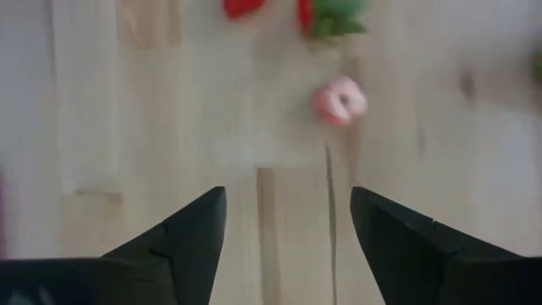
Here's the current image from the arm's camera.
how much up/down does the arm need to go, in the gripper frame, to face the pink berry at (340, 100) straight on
0.030 m up
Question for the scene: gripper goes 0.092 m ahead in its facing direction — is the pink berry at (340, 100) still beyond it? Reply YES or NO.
NO
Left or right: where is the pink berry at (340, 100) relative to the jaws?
Right
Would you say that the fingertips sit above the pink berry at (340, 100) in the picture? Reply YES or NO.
NO
